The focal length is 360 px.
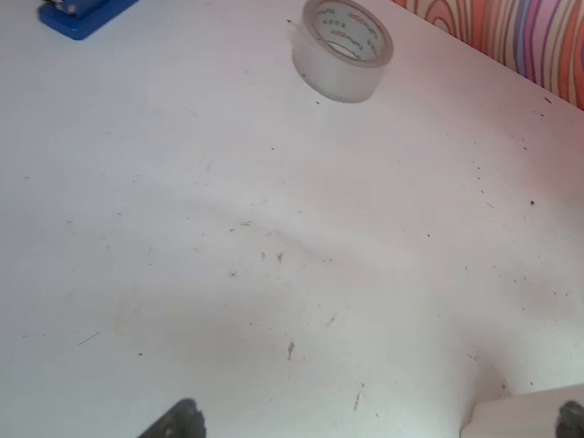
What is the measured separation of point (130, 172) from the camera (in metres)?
0.280

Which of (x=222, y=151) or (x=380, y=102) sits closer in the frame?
(x=222, y=151)

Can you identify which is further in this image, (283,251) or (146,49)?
(146,49)

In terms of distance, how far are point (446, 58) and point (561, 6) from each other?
0.199 meters

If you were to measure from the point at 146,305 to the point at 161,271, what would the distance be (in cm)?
2.1

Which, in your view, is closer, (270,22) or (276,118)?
(276,118)

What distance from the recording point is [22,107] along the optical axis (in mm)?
286

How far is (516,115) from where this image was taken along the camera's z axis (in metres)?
0.446

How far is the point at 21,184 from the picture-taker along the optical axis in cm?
26.1

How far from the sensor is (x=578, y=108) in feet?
1.667

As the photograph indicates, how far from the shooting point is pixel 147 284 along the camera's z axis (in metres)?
0.248

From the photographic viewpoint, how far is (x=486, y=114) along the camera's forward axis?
42.7 centimetres

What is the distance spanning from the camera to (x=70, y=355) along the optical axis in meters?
0.223

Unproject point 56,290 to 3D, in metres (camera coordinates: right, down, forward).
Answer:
(-0.128, 0.038, 0.237)

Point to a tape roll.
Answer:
(342, 47)

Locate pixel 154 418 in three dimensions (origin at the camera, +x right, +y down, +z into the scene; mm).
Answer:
(-71, 102, 216)

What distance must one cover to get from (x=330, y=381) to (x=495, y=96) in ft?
1.397

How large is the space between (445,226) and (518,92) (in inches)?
12.10
